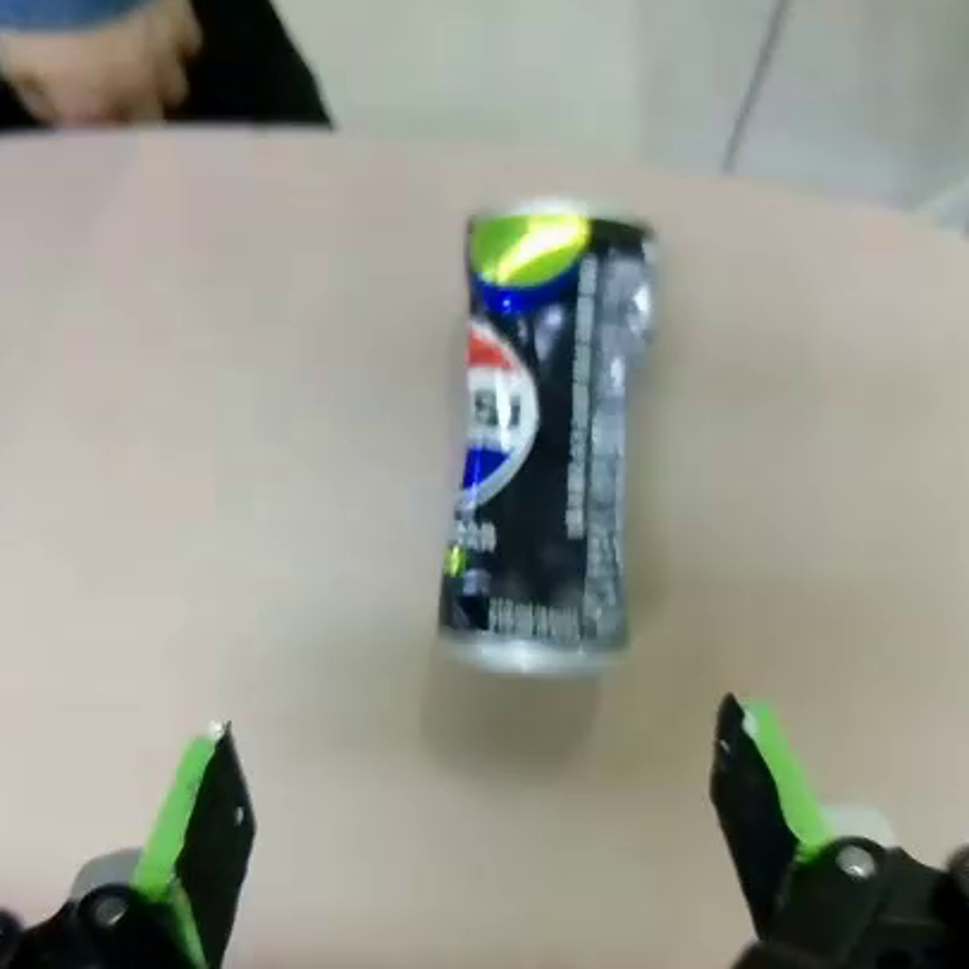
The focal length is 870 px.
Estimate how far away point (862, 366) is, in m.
0.243
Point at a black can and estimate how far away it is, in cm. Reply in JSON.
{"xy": [542, 437], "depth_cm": 21.1}
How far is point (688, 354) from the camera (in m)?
0.248
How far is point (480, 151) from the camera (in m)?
0.253
